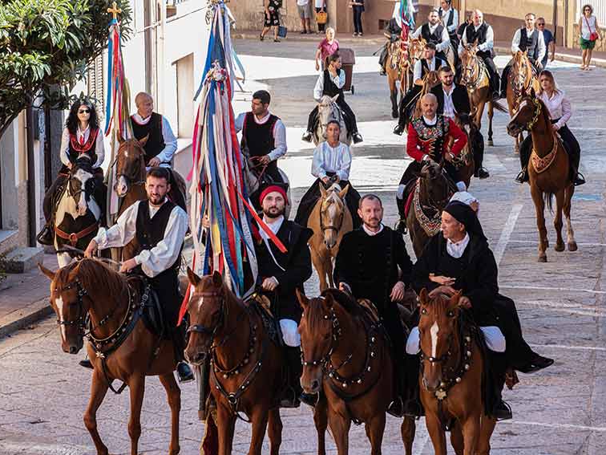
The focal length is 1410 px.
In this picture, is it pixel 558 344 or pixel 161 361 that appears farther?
pixel 558 344

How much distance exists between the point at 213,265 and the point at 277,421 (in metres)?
1.37

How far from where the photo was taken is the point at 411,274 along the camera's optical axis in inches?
419

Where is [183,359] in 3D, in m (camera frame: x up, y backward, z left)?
(-1.08, -11.58, 0.98)

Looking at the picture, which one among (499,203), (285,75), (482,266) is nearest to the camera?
(482,266)

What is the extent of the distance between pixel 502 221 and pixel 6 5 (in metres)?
8.77

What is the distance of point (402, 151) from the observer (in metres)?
28.0

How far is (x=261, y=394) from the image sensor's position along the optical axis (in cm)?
1029

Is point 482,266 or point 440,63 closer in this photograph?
point 482,266

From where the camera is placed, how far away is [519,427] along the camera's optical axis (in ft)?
39.7

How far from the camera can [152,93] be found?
25947 millimetres

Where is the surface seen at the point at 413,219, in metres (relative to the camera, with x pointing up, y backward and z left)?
(0.09, -15.93, -1.24)

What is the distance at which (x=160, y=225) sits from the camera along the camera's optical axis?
11.4 meters

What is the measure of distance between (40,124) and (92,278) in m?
10.1

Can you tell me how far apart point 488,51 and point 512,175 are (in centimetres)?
538

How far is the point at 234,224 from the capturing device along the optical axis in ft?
37.1

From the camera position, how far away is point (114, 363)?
1095cm

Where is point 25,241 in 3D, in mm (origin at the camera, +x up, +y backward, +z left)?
(-189, -19607, 3850)

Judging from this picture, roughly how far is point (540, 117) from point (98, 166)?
19.4 feet

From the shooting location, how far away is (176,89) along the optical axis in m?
28.4

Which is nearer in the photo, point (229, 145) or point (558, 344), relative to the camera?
point (229, 145)

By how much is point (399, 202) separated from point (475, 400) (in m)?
7.03

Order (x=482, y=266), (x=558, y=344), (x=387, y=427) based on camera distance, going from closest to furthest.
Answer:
(x=482, y=266), (x=387, y=427), (x=558, y=344)
